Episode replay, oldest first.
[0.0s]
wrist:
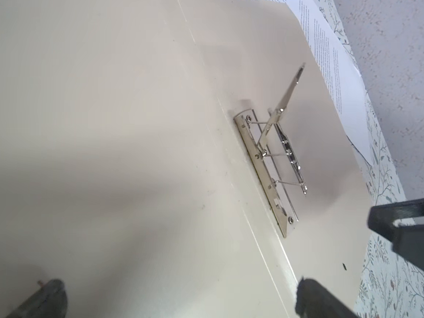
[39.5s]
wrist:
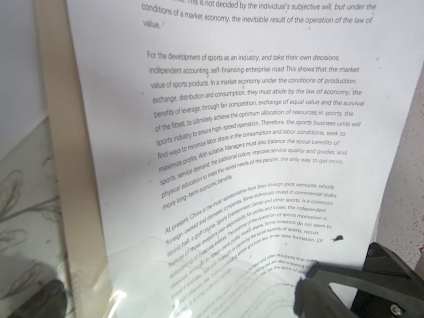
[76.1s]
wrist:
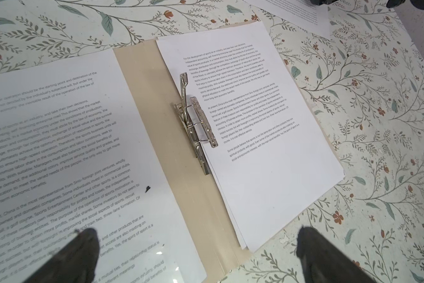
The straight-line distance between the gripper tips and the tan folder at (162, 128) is 20 cm.
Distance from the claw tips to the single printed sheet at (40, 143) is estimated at 23 cm.
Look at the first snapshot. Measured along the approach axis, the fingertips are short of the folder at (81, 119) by 4 cm.
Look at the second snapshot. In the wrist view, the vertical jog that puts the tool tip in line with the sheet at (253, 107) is 4 cm up.
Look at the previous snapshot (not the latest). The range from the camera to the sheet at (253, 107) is 16 cm.
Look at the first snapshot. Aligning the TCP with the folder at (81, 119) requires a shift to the left.
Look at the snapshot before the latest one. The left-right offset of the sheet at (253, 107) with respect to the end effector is 5 cm to the right.
